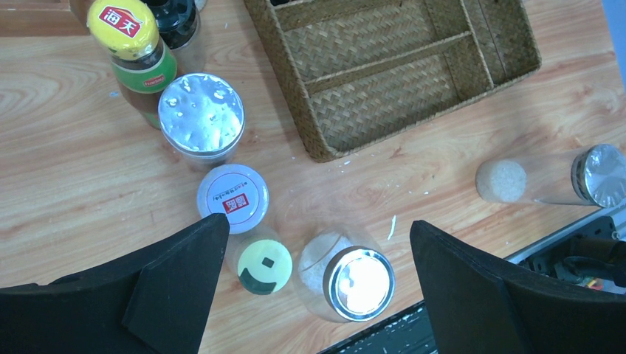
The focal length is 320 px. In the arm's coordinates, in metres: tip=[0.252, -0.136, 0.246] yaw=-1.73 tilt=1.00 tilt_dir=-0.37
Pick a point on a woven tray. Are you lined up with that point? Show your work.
Woven tray: pixel (383, 63)
Spot straight below the gripper: (258, 212)
Offset right in the picture ≈ 0.132 m
Offset up in the picture ≈ 0.177 m
Picture right, in the arm's axes = (cos(yaw), sin(yaw)) = (cos(-1.73), sin(-1.73)) = (-0.159, -0.987)
Picture up, in the arm's axes = (-sin(yaw), cos(yaw)) = (0.987, -0.159)
Move = offset right * picture right + offset up * picture up = 0.132 * (-0.159, -0.987) + 0.177 * (0.987, -0.159) = (0.154, -0.158) m
Target = tip + move = (0.252, -0.136) + (0.154, -0.158) = (0.406, -0.294) m
Distance to move = sqrt(0.154^2 + (-0.158)^2) = 0.221 m
Lined up (within 0.02 m)? 0.221 >= 0.02, so no
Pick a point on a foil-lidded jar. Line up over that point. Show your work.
Foil-lidded jar: pixel (201, 106)
Spot straight below the gripper: (258, 212)
Offset right in the picture ≈ -0.058 m
Offset up in the picture ≈ 0.073 m
Picture right, in the arm's axes = (cos(yaw), sin(yaw)) = (cos(-1.73), sin(-1.73)) = (-0.159, -0.987)
Picture up, in the arm's axes = (-sin(yaw), cos(yaw)) = (0.987, -0.159)
Move = offset right * picture right + offset up * picture up = -0.058 * (-0.159, -0.987) + 0.073 * (0.987, -0.159) = (0.081, 0.046) m
Target = tip + move = (0.252, -0.136) + (0.081, 0.046) = (0.333, -0.090) m
Distance to move = sqrt(0.081^2 + 0.046^2) = 0.093 m
Already lined up (within 0.02 m)? 0.093 >= 0.02, so no
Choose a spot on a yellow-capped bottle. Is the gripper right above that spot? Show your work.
Yellow-capped bottle: pixel (120, 18)
Spot straight below the gripper: (258, 212)
Offset right in the picture ≈ -0.099 m
Offset up in the picture ≈ 0.104 m
Picture right, in the arm's axes = (cos(yaw), sin(yaw)) = (cos(-1.73), sin(-1.73)) = (-0.159, -0.987)
Picture up, in the arm's axes = (-sin(yaw), cos(yaw)) = (0.987, -0.159)
Move = offset right * picture right + offset up * picture up = -0.099 * (-0.159, -0.987) + 0.104 * (0.987, -0.159) = (0.118, 0.081) m
Target = tip + move = (0.252, -0.136) + (0.118, 0.081) = (0.370, -0.055) m
Distance to move = sqrt(0.118^2 + 0.081^2) = 0.143 m
Lined up (within 0.02 m)? 0.143 >= 0.02, so no
